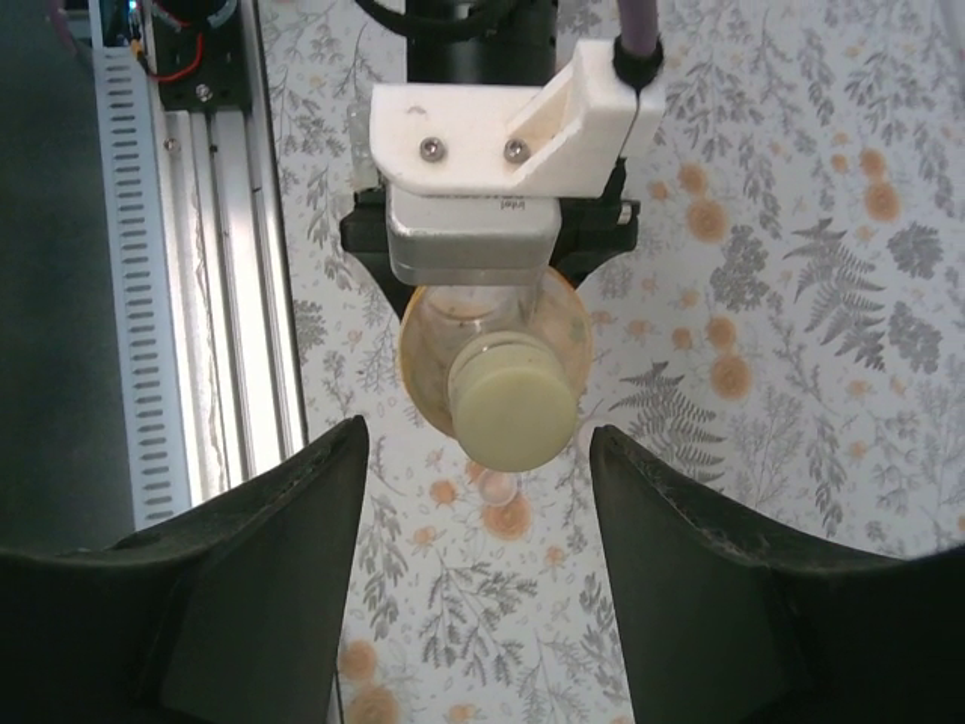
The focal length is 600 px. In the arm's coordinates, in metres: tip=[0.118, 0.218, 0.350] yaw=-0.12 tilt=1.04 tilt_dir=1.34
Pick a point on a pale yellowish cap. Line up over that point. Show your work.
Pale yellowish cap: at (510, 395)
Where the gripper would land: (478, 435)
Error right in the image: about 0.005 m
Error up in the image: about 0.010 m
Image right, in the arm's axes = (cos(yaw), sin(yaw)) = (cos(-0.12), sin(-0.12)) = (0.993, -0.120)
Image up, in the arm's axes = (-sin(yaw), cos(yaw)) = (0.120, 0.993)
Move = error right * image right + error up * image up = 0.005 * (0.993, -0.120) + 0.010 * (0.120, 0.993) = (0.006, 0.009) m
New position = tip + move = (0.118, 0.218) + (0.006, 0.009) = (0.124, 0.227) m
Distance to move = sqrt(0.006^2 + 0.009^2) = 0.011 m
Lined up before moving (within 0.02 m)? 0.011 < 0.02, so yes
